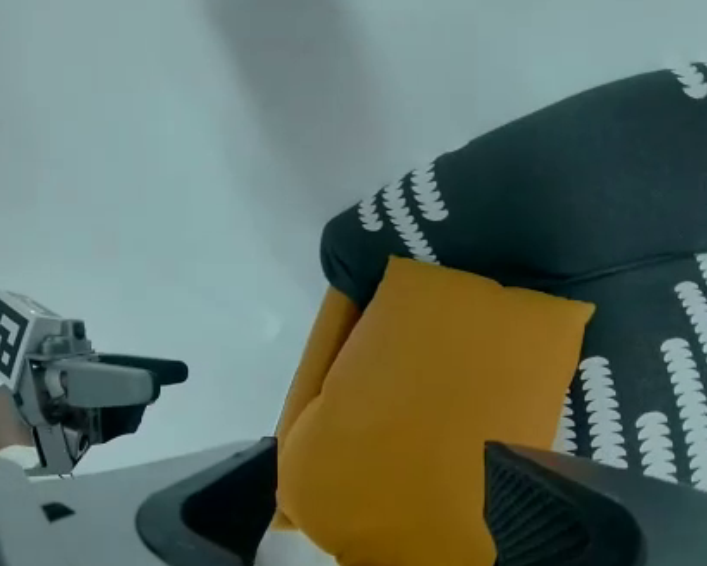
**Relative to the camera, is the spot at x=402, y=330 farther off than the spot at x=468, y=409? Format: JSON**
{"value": true}

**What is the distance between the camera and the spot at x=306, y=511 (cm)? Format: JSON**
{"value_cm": 29.7}

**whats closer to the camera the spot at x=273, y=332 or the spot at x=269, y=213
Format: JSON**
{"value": "spot at x=269, y=213"}

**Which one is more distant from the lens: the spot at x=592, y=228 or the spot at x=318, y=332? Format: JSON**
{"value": "spot at x=318, y=332"}

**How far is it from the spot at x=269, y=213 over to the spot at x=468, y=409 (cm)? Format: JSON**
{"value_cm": 62.7}

